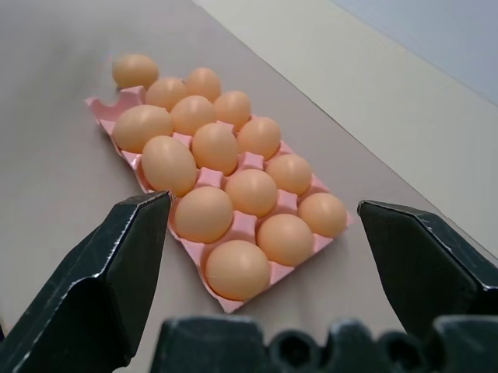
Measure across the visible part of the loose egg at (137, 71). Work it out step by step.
Physical size ≈ 4.8 cm
Edge pixels: (112, 71), (159, 71)
Size in the image = 159 − 112 = 47 px
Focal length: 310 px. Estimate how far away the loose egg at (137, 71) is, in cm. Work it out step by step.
Depth = focal length × physical size / size in the image = 310 × 4.8 / 47 = 31.7 cm
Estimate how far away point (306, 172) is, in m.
0.26
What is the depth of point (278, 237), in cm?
21.6
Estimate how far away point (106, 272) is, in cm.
5.7
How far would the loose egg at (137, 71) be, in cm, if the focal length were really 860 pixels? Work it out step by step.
Depth = focal length × physical size / size in the image = 860 × 4.8 / 47 = 87.8 cm
